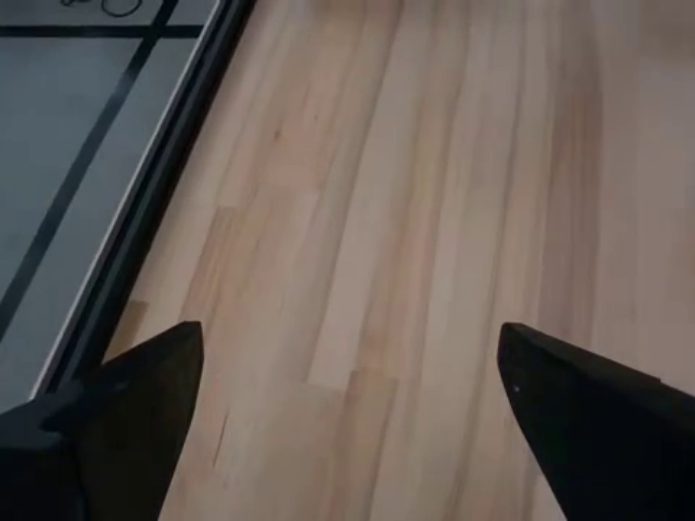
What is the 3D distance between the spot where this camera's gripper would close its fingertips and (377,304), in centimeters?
16.0

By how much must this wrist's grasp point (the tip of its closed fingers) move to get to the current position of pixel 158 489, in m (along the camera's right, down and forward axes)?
(-0.036, 0.021, -0.029)

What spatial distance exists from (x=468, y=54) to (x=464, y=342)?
212 mm

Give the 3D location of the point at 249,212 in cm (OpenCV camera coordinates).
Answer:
(-6.6, -3.2, 31.1)

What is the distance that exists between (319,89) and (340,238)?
129 millimetres

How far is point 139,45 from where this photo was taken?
172.2cm

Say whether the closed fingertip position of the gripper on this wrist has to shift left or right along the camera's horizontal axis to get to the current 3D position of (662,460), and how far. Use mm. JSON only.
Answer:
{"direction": "right", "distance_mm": 41}

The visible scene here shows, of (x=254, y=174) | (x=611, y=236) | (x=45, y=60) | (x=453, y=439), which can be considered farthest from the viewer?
(x=45, y=60)

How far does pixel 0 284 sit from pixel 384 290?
151.7cm

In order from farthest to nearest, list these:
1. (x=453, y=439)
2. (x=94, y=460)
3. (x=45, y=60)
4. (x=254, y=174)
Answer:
(x=45, y=60), (x=254, y=174), (x=453, y=439), (x=94, y=460)

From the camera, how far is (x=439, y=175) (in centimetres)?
30.1

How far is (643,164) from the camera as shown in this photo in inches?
11.15

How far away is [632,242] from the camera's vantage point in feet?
0.865

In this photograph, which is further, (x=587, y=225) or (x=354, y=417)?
(x=587, y=225)

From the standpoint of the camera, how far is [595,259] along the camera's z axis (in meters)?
0.263

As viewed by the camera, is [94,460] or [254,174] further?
[254,174]

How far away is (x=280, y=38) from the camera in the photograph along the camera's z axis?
1.250ft

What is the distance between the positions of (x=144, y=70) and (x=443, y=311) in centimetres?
175.8

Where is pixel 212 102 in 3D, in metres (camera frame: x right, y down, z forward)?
(-0.106, -0.124, 0.360)

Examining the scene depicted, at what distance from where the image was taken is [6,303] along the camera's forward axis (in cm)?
131.3

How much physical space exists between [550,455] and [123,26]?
2155 millimetres

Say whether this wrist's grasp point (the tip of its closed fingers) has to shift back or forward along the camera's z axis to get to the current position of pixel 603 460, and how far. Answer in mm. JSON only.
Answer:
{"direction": "back", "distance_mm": 32}

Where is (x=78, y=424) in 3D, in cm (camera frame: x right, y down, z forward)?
(-3.5, 2.1, 5.8)

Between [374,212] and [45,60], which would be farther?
[45,60]

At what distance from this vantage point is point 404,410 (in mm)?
243

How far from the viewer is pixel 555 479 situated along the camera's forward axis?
0.090 meters

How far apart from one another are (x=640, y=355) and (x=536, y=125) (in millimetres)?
151
